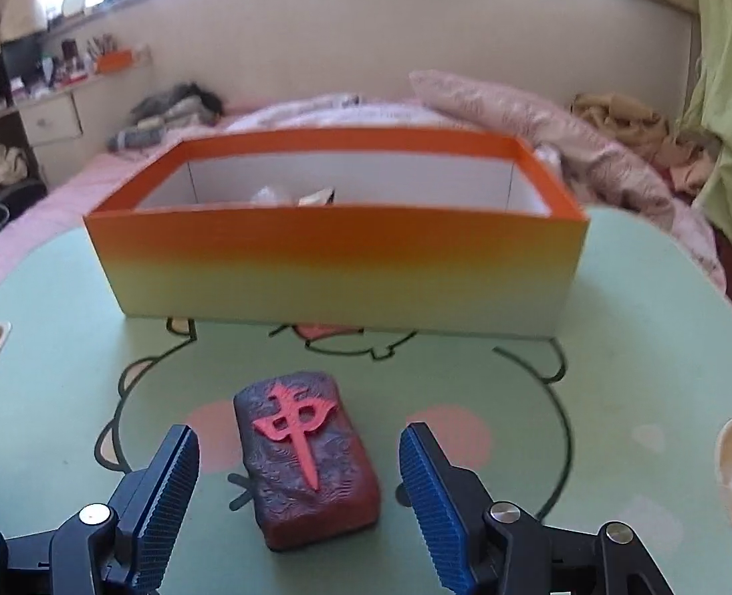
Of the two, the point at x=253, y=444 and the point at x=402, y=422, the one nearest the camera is the point at x=253, y=444.
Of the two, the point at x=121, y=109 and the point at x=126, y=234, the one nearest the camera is the point at x=126, y=234.
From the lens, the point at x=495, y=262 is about 171 millimeters away.
